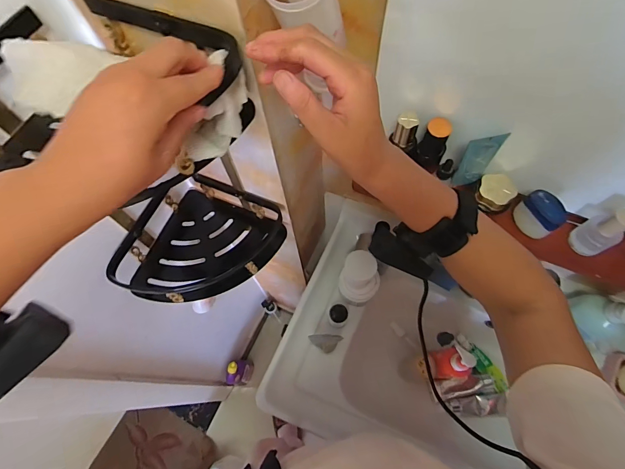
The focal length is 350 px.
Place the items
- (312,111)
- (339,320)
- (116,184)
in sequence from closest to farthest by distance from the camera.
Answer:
(116,184) → (312,111) → (339,320)

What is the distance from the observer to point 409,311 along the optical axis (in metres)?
0.83

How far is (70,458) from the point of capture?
48.57 inches

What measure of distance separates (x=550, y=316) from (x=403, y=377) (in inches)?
22.27

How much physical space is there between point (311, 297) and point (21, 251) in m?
0.59

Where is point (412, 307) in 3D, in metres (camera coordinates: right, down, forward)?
(0.239, 0.175, 0.833)

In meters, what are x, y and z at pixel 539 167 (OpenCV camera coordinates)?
(0.325, -0.095, 0.497)

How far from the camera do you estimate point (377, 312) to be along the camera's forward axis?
860 millimetres

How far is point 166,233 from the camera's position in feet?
2.12

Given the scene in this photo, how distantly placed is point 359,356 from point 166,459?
94.8 cm

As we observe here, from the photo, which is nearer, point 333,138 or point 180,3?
point 333,138

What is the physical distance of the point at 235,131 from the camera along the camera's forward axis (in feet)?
1.09

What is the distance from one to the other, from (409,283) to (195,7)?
0.71 m

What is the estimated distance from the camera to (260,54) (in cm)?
25.7

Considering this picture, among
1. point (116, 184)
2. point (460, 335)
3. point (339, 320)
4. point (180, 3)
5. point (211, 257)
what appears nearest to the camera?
point (116, 184)

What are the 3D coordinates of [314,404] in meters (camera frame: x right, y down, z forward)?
(0.005, 0.328, 0.677)

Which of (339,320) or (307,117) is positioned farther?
(339,320)

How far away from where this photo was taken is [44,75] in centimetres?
29.8

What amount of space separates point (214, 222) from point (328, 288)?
280mm

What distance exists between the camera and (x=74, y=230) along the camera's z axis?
0.22 metres

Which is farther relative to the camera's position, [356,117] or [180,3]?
[180,3]

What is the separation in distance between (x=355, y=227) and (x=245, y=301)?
63.2 cm

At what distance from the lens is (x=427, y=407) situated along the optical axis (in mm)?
775
